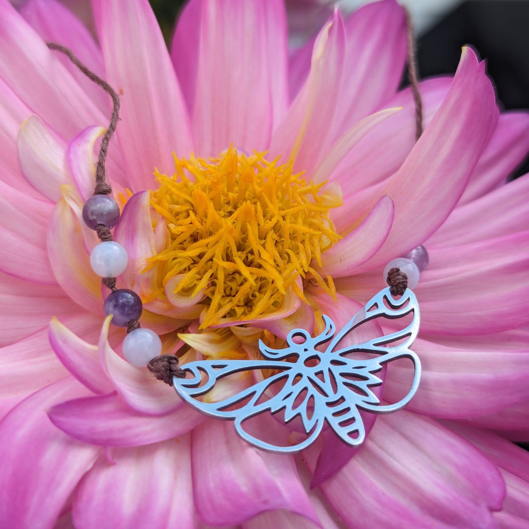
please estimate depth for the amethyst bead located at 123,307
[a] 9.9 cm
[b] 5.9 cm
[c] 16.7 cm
c
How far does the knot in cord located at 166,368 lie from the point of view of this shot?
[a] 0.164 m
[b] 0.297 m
a
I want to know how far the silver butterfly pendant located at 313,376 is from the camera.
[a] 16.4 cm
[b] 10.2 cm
a
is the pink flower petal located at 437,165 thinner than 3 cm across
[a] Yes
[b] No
a
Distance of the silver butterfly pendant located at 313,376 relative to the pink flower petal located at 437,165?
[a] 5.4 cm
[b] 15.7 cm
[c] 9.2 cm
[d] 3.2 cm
a
